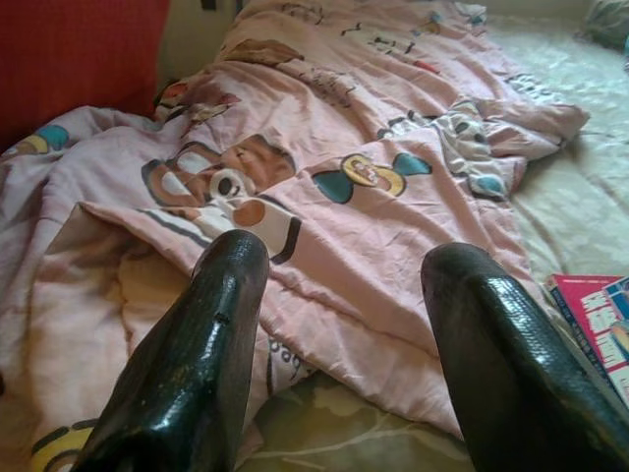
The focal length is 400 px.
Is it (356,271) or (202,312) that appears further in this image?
(356,271)

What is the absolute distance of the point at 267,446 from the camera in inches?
11.28

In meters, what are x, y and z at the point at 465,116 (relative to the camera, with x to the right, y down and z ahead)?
(0.213, -0.171, 0.562)

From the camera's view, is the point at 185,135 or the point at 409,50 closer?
the point at 185,135

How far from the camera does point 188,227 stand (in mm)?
308

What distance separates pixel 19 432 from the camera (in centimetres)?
21.2

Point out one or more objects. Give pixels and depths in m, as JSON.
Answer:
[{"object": "blanket", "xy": [324, 197], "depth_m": 0.426}]

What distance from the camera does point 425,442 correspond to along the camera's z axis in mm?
291

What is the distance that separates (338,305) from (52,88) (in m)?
0.39

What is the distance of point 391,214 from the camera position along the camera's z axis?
1.357ft

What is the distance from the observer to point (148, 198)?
0.39m

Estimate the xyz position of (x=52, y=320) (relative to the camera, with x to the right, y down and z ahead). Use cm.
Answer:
(-15.8, 5.0, 23.7)

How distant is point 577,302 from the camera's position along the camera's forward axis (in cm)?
39.7

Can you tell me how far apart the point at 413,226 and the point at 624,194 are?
1.316ft

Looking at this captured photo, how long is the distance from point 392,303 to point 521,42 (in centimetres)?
113.2

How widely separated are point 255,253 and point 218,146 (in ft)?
1.54

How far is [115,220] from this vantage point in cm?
27.5

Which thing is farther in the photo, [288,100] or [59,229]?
[288,100]
